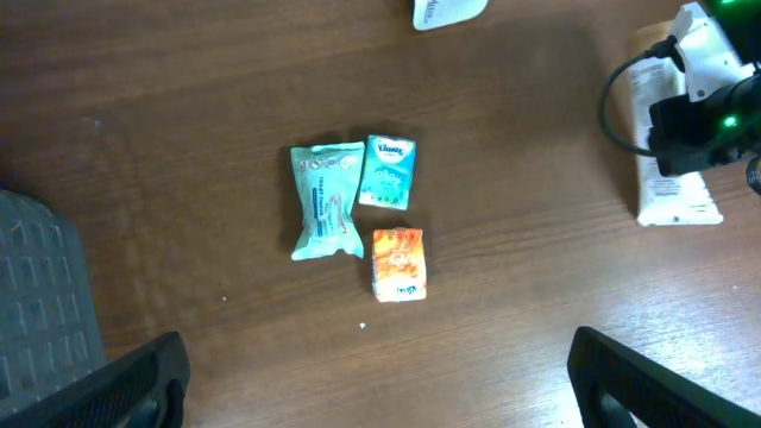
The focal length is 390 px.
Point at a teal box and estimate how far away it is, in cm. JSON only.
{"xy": [389, 155], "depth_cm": 41.1}
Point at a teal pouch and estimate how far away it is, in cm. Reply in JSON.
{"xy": [326, 164], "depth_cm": 39.4}
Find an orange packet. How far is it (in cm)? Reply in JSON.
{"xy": [400, 285], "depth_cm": 40.3}
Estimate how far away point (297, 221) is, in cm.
42.7
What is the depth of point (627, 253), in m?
0.448
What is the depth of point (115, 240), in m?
0.413
